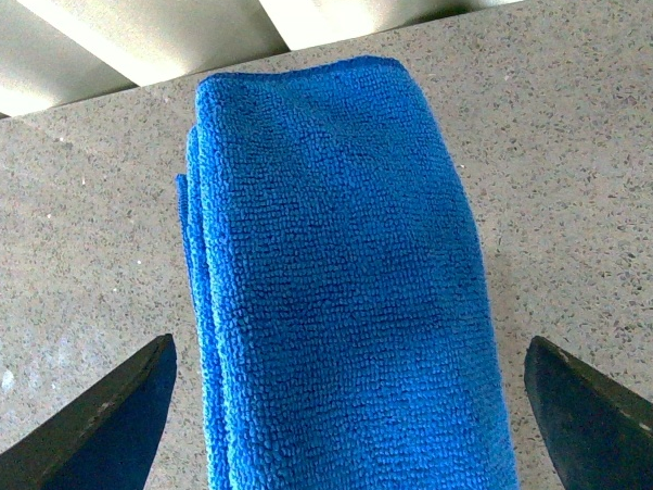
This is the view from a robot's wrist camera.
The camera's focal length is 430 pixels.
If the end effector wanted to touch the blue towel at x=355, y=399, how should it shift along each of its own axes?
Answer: right 0.5 cm; down 2.2 cm; forward 0.6 cm
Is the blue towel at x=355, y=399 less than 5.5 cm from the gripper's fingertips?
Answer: yes
